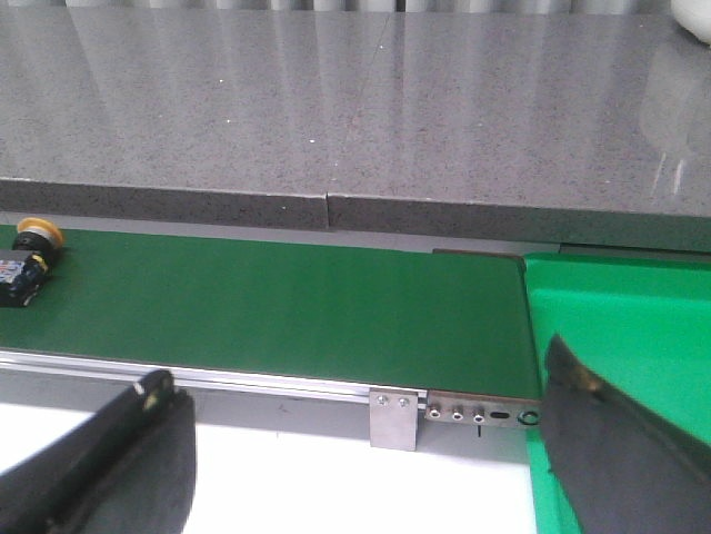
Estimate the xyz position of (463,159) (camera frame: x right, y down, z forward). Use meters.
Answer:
(0.116, -0.098, 0.567)

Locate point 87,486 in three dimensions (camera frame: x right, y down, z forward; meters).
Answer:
(-0.037, 0.032, 0.077)

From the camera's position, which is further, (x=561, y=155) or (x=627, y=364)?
(x=561, y=155)

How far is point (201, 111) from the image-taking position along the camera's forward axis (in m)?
0.68

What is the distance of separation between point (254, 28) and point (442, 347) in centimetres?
76.1

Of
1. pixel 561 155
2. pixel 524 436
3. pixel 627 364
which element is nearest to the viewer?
pixel 524 436

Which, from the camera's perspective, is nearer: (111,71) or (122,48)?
(111,71)

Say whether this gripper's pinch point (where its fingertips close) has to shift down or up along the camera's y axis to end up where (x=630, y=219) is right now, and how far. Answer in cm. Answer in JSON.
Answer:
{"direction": "up", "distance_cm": 6.2}

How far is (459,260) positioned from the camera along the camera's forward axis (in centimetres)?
47.2

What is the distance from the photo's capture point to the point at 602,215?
48.8 centimetres

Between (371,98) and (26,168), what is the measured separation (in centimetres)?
40.2

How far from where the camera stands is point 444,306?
0.43 metres

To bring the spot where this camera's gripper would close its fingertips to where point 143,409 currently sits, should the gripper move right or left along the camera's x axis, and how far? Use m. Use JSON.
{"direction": "left", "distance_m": 0.039}

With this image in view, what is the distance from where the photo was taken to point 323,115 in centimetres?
66.6

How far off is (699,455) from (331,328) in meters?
0.35

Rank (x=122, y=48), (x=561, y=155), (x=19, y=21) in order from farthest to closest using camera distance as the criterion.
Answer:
(x=19, y=21) → (x=122, y=48) → (x=561, y=155)

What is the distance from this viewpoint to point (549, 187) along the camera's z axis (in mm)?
518

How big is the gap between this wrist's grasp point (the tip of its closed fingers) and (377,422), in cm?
29.2

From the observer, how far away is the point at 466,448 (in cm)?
41.3

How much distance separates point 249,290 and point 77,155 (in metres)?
0.29

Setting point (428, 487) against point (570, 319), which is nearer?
point (428, 487)

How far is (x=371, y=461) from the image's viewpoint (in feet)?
1.34

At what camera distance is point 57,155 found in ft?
1.97

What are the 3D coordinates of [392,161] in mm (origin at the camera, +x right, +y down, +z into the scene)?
(42, -96, 567)

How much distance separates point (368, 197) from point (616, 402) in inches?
17.03

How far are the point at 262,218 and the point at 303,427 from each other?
0.690ft

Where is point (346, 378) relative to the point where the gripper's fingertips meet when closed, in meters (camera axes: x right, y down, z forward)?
(-0.007, 0.054, 0.262)
